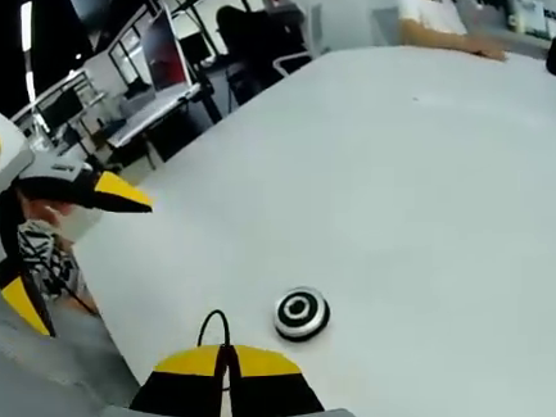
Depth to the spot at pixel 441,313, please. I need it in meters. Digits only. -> 0.171
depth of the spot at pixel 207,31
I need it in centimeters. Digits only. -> 324.7
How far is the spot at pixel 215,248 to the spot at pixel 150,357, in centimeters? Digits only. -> 14.5
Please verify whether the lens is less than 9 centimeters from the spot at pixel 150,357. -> no
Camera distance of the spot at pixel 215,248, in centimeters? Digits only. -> 30.9
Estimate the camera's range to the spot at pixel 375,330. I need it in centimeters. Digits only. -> 18.2
